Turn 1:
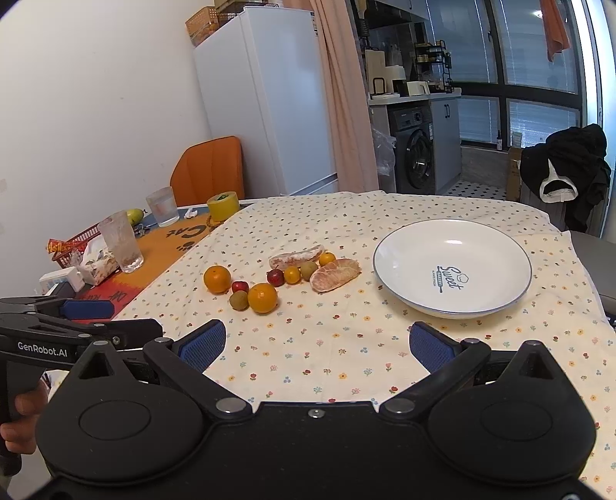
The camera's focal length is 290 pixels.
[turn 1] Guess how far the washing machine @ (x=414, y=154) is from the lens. 180.0 cm
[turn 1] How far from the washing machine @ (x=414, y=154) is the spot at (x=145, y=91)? 168.6 cm
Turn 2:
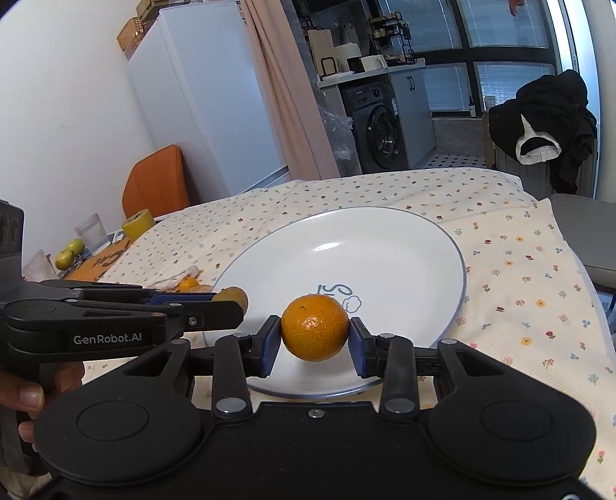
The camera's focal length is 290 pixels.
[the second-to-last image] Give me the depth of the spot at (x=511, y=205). 49.3 cm
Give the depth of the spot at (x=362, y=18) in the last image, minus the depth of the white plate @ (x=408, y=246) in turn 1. 157.7 cm
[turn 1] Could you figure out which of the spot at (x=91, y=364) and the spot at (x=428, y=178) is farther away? the spot at (x=428, y=178)
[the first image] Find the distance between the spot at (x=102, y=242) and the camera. 55.3 cm
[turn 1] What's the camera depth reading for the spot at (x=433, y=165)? 204.4 cm
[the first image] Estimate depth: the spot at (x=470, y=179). 249.1 cm
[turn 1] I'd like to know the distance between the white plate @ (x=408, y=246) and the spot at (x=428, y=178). 187.4 cm
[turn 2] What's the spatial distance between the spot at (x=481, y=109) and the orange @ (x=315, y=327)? 266.9 cm
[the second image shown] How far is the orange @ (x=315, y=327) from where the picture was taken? 12.5 cm
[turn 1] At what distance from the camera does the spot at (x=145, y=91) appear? 106.2 cm
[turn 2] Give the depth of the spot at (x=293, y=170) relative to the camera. 126.0 cm
